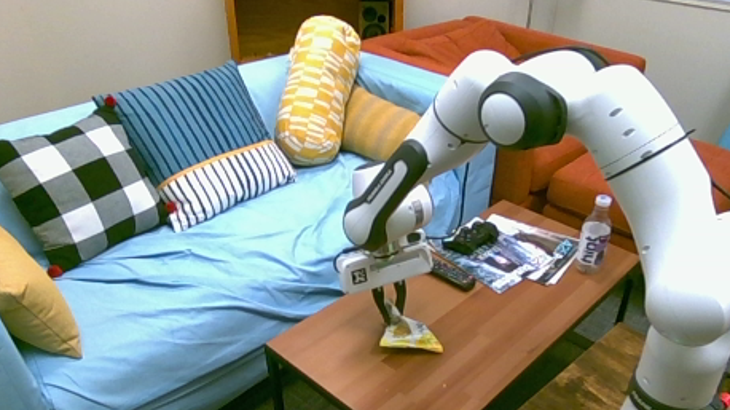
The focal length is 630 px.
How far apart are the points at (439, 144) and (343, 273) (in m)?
0.389
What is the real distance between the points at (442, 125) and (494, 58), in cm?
12.5
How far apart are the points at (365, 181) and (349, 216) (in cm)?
11.0
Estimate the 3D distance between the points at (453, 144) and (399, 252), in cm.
36.4
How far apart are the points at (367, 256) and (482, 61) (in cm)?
49.4
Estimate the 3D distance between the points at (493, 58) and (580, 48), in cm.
12.2
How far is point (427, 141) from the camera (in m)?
0.991
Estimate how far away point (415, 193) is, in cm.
116.2
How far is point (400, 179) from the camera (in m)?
1.026
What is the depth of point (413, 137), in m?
1.004
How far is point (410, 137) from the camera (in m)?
1.009
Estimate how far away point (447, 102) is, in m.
0.955
